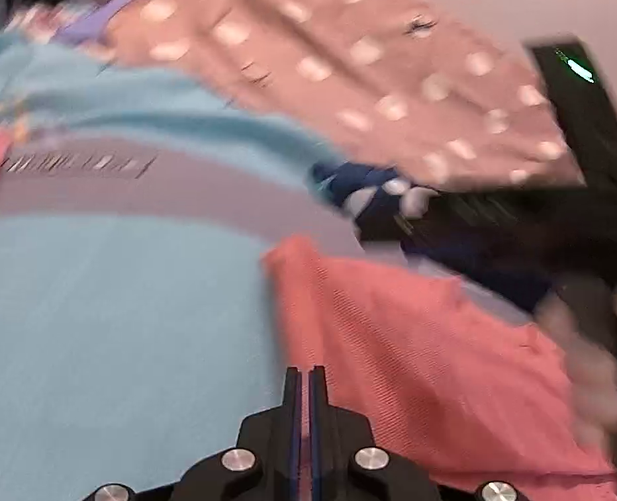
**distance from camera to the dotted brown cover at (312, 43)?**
about 86.5 centimetres

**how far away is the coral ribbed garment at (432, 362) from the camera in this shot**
about 23.9 centimetres

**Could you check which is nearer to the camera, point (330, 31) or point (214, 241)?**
point (214, 241)

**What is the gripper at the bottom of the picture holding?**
Nothing that can be seen

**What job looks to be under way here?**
Clothes or cloths seem to be getting sorted or folded.

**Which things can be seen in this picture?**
Coral cloth, blue and grey fabric, spotted fabric, navy patterned cloth, black gripper parts

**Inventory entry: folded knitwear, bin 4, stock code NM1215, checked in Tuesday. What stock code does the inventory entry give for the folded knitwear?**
NM1215

